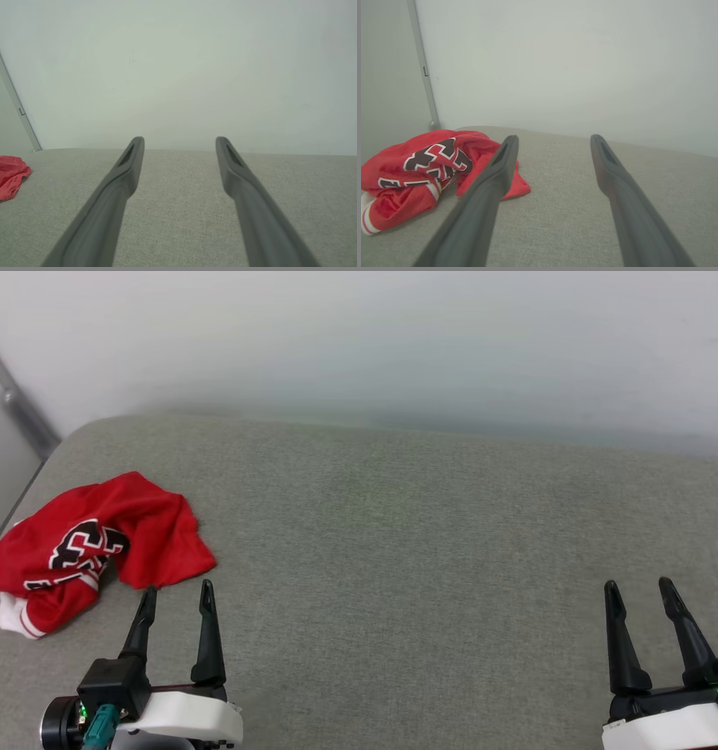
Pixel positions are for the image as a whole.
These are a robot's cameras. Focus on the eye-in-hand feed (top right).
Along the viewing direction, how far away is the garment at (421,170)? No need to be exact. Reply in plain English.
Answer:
I'd say 25 cm.
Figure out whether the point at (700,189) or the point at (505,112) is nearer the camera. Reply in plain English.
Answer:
The point at (700,189) sits closer.
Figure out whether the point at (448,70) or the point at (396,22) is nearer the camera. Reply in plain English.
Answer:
It looks like the point at (396,22) is nearer.
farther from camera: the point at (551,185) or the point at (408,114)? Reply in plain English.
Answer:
Farther: the point at (408,114)
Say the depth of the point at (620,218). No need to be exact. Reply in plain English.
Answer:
That's 6 cm.
